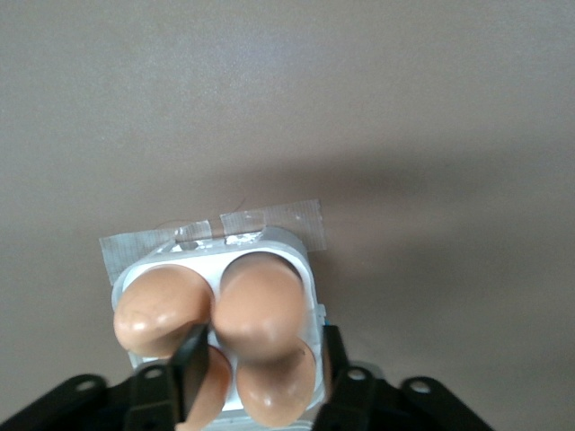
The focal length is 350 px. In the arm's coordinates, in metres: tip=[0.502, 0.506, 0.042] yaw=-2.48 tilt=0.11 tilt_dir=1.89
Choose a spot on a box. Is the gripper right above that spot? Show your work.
Box: at (300, 260)
Spot straight below the gripper: (266, 343)
Gap right in the image ≈ 0.016 m
Gap up in the image ≈ 0.037 m
Image right, in the arm's axes = (cos(yaw), sin(yaw)) = (cos(-2.48), sin(-2.48)) = (-0.789, -0.614)
Image up, in the arm's axes = (-sin(yaw), cos(yaw)) = (0.614, -0.789)
Move = gap right * image right + gap up * image up = 0.016 * (-0.789, -0.614) + 0.037 * (0.614, -0.789) = (0.010, -0.039) m
Target = tip + move = (0.502, 0.506) + (0.010, -0.039) = (0.512, 0.467) m
Length of the move = sqrt(0.010^2 + (-0.039)^2) = 0.040 m
Lined up (within 0.02 m)? 0.040 >= 0.02, so no
